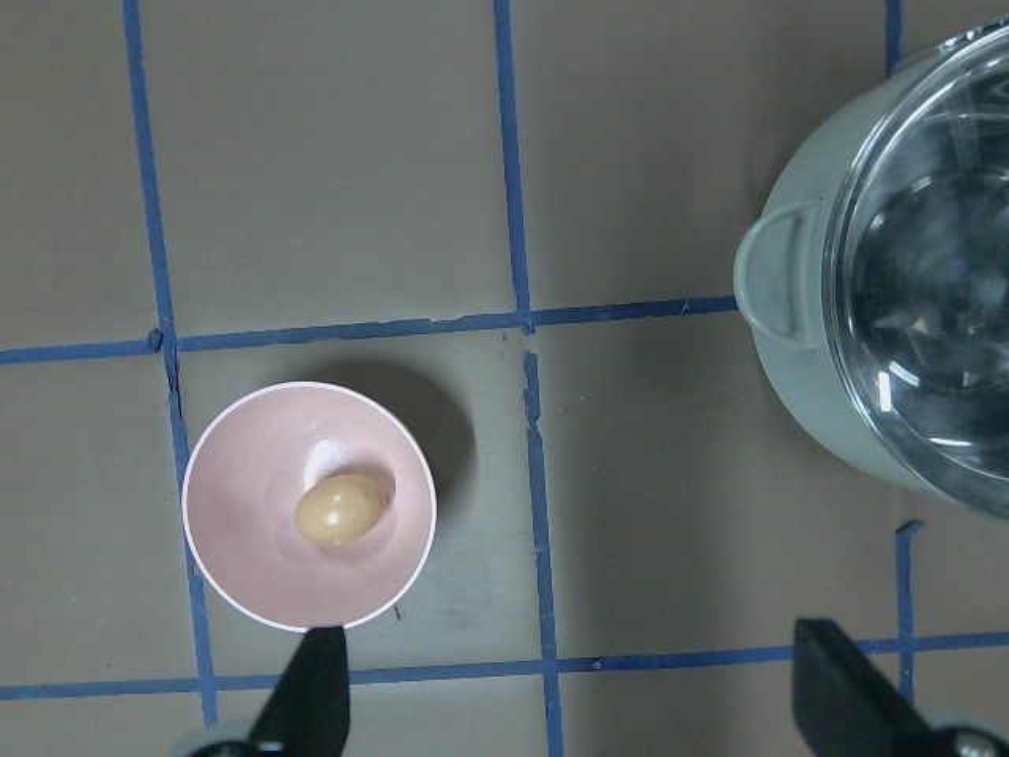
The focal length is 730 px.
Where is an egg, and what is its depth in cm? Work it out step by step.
Position in the image: (341, 508)
Edges: (295, 510), (385, 510)
Size in pixels = 385 - 295 = 90 px
Actual size ≈ 5.6 cm
Distance = focal length × actual size / size in pixels = 730 × 5.6 / 90 = 45.4 cm
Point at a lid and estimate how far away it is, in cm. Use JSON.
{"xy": [916, 272], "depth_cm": 42.1}
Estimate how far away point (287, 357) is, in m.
0.489
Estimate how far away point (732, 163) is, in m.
0.466
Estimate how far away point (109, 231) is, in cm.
48.4
